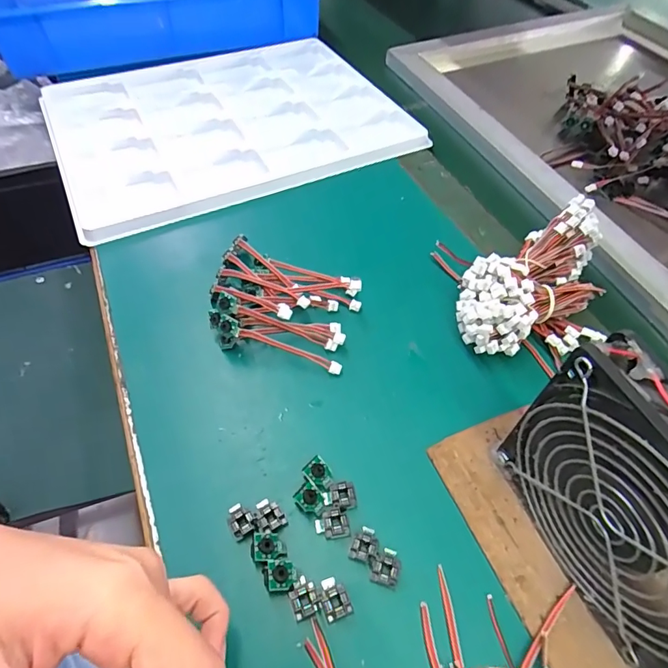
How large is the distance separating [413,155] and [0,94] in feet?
3.056

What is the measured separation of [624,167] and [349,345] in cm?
37.6

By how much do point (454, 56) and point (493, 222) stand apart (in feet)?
1.140

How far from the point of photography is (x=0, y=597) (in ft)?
0.419

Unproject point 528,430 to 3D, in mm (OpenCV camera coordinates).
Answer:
(102, 50, 235)

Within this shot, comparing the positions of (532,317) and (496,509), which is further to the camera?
(532,317)

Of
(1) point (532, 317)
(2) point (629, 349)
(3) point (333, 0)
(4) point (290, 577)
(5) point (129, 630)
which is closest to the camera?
(5) point (129, 630)

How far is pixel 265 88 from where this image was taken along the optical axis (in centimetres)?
56.1

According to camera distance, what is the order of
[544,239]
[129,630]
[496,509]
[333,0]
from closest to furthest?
[129,630], [496,509], [544,239], [333,0]

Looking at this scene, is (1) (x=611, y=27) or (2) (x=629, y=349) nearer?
(2) (x=629, y=349)

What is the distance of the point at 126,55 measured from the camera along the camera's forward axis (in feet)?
1.861

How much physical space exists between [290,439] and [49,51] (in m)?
0.564

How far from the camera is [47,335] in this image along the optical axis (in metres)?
0.696

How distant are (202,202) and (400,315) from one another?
210 mm

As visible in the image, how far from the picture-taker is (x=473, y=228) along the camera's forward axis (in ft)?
1.372

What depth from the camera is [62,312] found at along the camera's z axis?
0.704m

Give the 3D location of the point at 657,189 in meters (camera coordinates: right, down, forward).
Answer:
(0.335, -0.149, 0.469)

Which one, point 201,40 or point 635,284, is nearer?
point 635,284

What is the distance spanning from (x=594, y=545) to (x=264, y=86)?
22.63 inches

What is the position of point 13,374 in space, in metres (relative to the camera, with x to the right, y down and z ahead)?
(-0.487, 0.061, 0.688)

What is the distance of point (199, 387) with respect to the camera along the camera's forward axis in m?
0.321

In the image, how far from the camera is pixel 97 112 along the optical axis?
51.5 cm

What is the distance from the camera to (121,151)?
0.473 m
